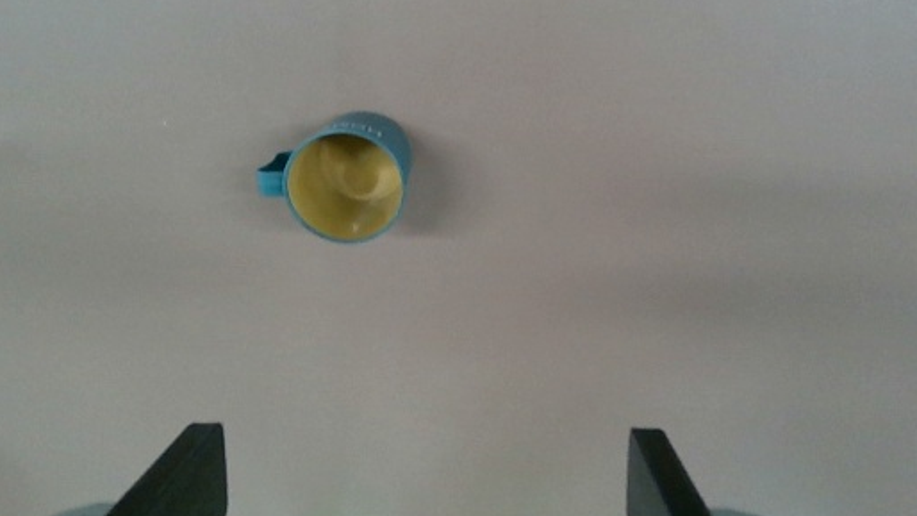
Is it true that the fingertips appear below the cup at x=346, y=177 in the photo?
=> Yes
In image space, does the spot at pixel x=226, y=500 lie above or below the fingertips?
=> Below
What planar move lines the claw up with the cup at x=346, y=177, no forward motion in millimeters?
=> Left by 92 millimeters and up by 25 millimeters
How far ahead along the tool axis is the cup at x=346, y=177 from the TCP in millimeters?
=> About 404 millimeters
